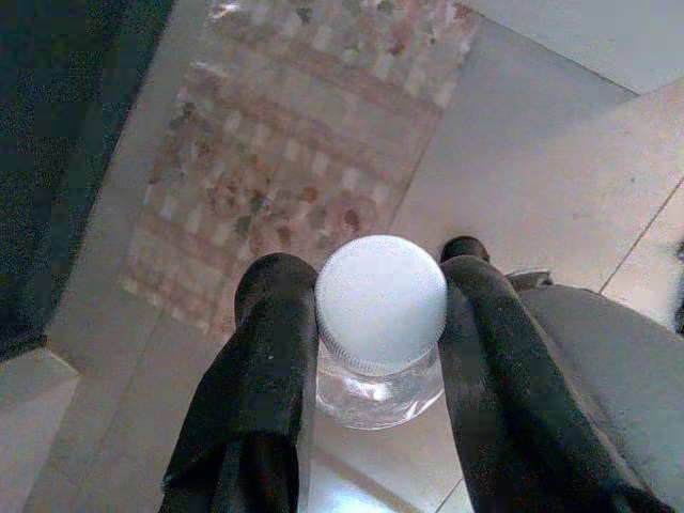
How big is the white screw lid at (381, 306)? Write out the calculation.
True span ≈ 2.9 cm
Opposite edges: (381, 235), (381, 375)
Apparent span = 375 - 235 = 140 px
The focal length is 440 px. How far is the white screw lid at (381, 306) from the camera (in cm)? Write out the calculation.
Depth = focal length × true span / apparent span = 440 × 2.9 / 140 = 9.1 cm
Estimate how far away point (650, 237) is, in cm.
61.4
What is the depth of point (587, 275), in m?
0.635
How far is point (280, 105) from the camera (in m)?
0.671
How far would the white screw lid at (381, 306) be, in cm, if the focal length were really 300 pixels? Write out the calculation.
Depth = focal length × true span / apparent span = 300 × 2.9 / 140 = 6.2 cm
